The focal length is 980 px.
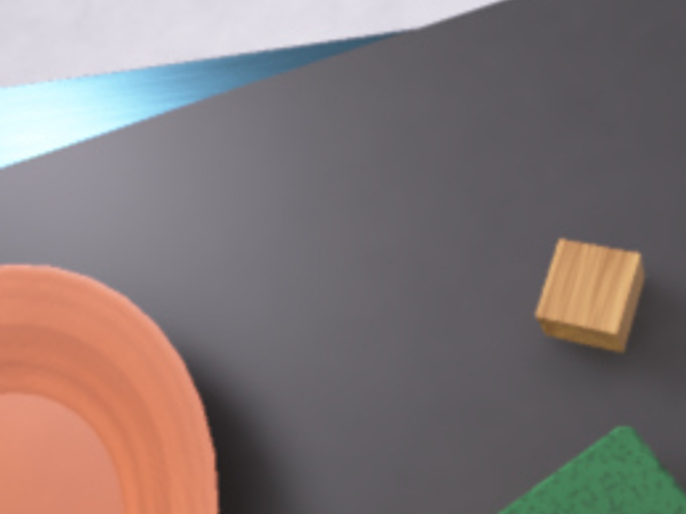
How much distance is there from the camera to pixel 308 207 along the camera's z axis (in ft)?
1.120

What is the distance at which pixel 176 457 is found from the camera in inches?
11.90

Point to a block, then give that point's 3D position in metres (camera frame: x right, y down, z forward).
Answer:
[591, 295], at (0.071, 0.011, 0.274)

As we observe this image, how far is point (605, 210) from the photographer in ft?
0.987

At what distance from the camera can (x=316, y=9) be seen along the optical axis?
1329mm

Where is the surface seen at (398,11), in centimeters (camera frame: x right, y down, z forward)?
(7.3, -31.5, 127.7)

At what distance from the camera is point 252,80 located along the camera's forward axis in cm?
37.6

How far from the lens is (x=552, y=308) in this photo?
0.908 ft

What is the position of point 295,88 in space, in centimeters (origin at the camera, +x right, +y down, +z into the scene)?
(-1.7, -6.2, 36.5)

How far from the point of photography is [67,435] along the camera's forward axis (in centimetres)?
33.4

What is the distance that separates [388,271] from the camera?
1.050 ft
